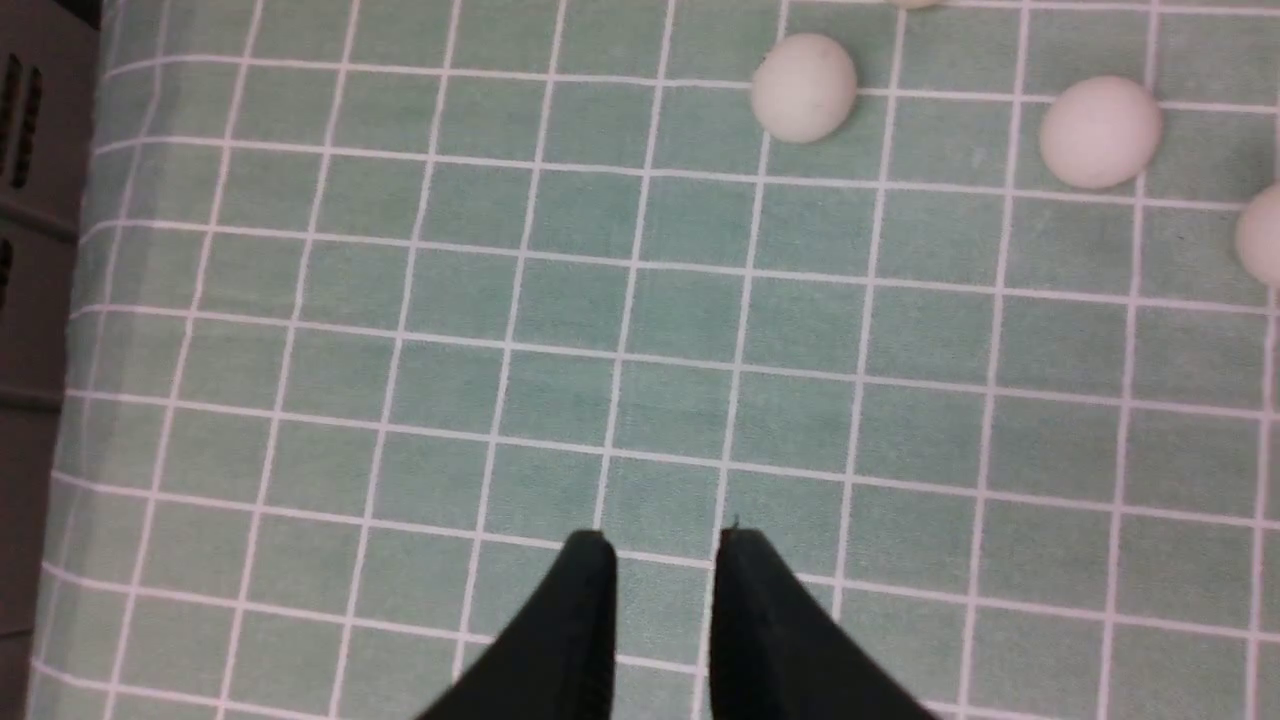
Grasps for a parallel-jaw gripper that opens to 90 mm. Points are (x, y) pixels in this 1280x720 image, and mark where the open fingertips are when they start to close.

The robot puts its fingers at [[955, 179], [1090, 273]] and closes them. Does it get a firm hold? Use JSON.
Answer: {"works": false, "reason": "misses"}

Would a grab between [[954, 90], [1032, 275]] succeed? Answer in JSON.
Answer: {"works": false, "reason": "misses"}

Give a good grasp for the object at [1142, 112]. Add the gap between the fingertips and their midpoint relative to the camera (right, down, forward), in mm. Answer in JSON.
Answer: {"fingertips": [[1020, 102], [1156, 195]], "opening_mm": 61, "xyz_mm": [168, -85, 343]}

